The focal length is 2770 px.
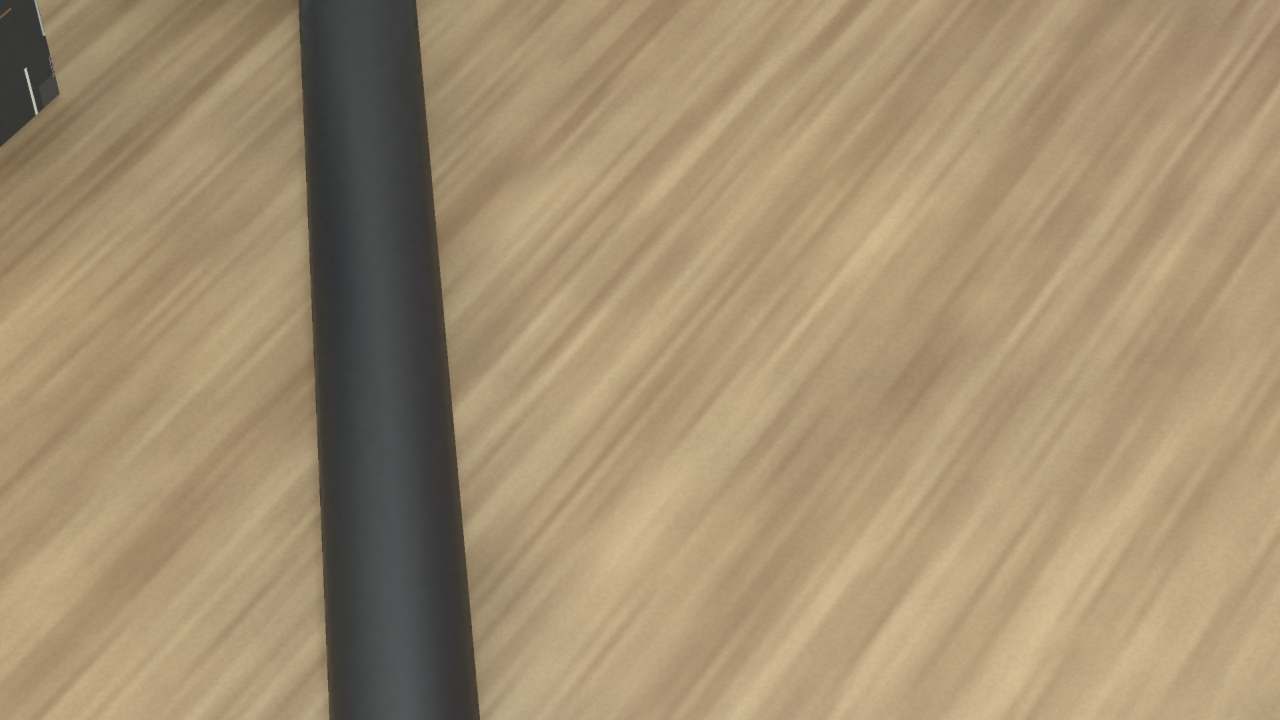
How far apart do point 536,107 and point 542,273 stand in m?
0.050

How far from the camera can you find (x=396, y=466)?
484mm

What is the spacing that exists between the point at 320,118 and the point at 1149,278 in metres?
0.167

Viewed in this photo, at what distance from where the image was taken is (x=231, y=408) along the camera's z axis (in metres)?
0.530

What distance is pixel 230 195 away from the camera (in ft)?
1.872

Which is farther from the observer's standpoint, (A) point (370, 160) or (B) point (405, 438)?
(A) point (370, 160)

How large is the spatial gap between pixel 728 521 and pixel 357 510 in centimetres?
7.1

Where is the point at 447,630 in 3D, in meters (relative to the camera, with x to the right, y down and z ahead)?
(-0.032, 0.045, 0.463)

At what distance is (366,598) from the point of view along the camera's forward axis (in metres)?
0.465

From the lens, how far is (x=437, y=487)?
486mm

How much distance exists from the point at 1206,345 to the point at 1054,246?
0.038 metres

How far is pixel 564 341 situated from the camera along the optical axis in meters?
0.539

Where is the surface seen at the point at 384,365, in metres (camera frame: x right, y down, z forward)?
(-0.046, 0.001, 0.501)

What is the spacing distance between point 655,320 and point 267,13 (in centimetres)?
12.9

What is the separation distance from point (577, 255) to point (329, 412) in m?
0.077

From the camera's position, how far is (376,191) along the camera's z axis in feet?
1.748

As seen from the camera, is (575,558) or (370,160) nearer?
(575,558)

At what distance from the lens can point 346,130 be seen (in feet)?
1.789

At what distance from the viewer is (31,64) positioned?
58.1 centimetres

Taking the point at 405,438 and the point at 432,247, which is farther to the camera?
the point at 432,247

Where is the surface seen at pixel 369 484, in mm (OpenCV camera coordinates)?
(-47, 22, 482)
